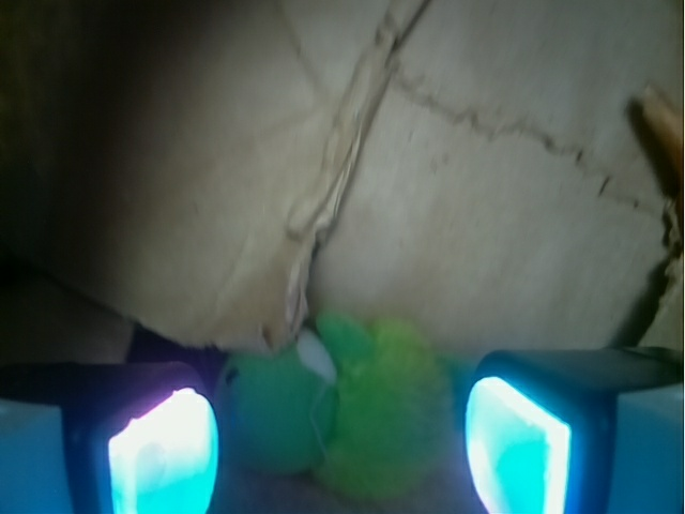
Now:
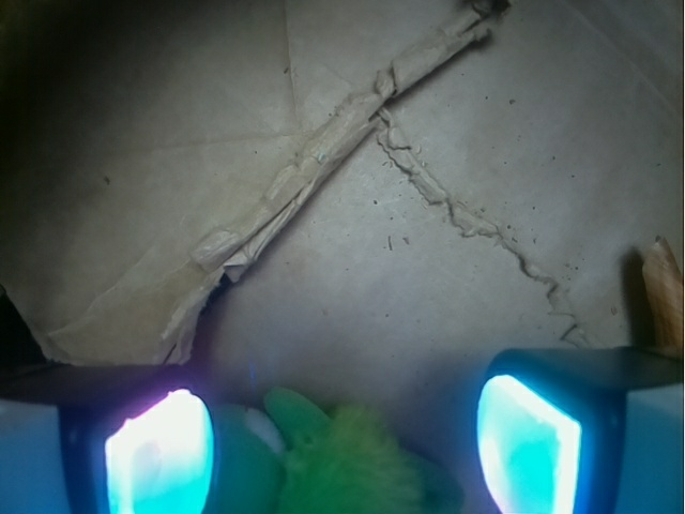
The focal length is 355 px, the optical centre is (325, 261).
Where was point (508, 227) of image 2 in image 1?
[526, 116]
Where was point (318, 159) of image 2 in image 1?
[355, 115]
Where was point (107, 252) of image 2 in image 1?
[213, 256]
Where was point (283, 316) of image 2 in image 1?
[367, 256]
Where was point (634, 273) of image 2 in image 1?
[639, 119]
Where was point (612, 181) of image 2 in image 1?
[598, 47]
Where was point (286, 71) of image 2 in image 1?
[299, 52]
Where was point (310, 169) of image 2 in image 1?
[352, 126]
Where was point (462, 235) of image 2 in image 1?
[490, 137]
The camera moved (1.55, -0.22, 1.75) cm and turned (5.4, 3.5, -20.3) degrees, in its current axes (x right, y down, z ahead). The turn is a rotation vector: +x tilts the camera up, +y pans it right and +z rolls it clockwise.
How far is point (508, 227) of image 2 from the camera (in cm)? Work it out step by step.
In image 1: (526, 116)
Lens distortion: too large to triangulate
Estimated depth ≈ 8.9 cm
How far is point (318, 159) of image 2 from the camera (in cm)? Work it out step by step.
In image 1: (355, 115)
Lens distortion: small
Without the rotation = (355, 115) rotated by (-5.4, -3.5, 20.3) degrees = (374, 168)
Shift in x = 374 - 318 = 56 px
Pixels from centre = 374 - 325 = 49 px
Depth = (focal length × move right - pixels from centre × move ahead) / shift = (355 × 1.55 - 49 × 1.75) / 56 = (550.25 - 85.75) / 56 = 464.5 / 56 = 8.3 cm
